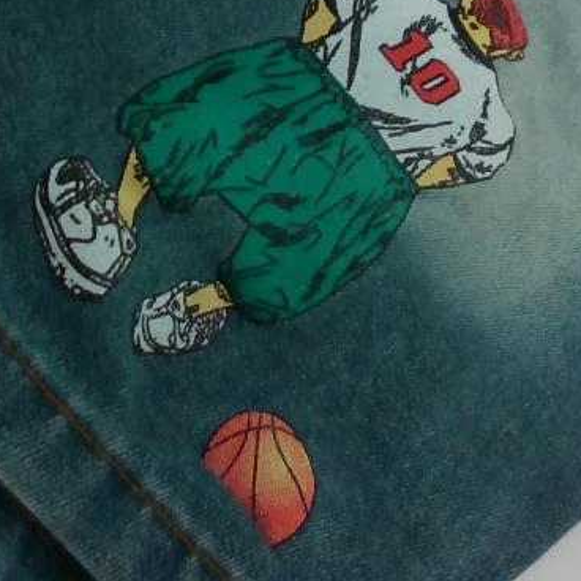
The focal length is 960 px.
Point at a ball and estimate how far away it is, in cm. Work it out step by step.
Pixel: (258, 476)
Endpoints: (228, 422), (307, 519)
Span in pixels = sqrt((307 - 228)^2 + (519 - 422)^2) = 125 px
True span ≈ 2.7 cm
Depth = focal length * true span / span in pixels = 960 * 2.7 / 125 = 20.7 cm
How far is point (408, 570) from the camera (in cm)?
21.4
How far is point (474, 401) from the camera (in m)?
0.233
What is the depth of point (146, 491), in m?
0.184
